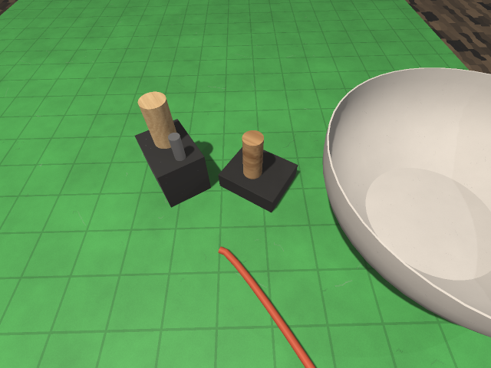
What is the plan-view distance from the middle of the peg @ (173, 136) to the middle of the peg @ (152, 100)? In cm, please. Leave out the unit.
3
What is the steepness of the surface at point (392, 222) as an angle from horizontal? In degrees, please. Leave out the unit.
0
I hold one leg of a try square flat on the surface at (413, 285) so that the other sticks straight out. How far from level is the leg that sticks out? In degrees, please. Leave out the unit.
5
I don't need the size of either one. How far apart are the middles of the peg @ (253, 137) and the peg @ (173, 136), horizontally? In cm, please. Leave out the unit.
7
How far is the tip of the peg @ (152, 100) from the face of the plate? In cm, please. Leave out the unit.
5
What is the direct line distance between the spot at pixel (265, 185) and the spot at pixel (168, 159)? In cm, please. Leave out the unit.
10
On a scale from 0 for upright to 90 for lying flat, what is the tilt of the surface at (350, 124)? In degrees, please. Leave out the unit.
27
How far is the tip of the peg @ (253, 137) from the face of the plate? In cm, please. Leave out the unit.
5
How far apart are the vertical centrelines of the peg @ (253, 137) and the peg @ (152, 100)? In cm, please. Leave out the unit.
9
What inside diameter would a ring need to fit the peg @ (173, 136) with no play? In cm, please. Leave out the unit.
1
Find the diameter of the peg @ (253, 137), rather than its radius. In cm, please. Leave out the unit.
2
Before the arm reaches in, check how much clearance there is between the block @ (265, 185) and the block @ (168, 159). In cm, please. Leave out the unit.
1
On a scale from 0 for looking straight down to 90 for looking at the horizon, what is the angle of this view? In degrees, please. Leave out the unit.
36
